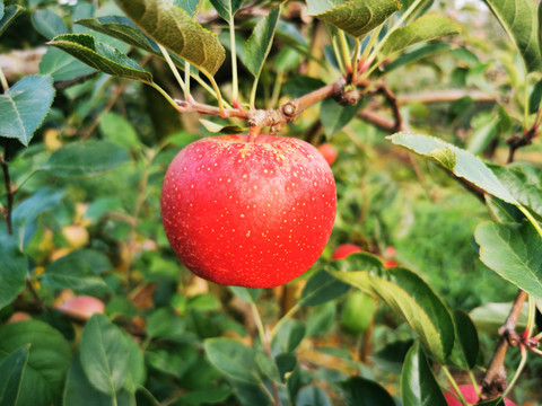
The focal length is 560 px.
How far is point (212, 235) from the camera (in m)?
0.244
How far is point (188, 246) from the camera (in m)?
0.253
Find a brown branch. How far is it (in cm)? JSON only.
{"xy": [268, 114], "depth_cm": 25.0}
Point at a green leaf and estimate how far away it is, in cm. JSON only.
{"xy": [454, 161], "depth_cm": 22.2}
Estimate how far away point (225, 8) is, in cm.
25.7
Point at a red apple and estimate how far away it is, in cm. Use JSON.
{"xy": [247, 209], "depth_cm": 23.6}
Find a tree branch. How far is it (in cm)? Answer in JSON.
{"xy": [498, 359], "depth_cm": 27.5}
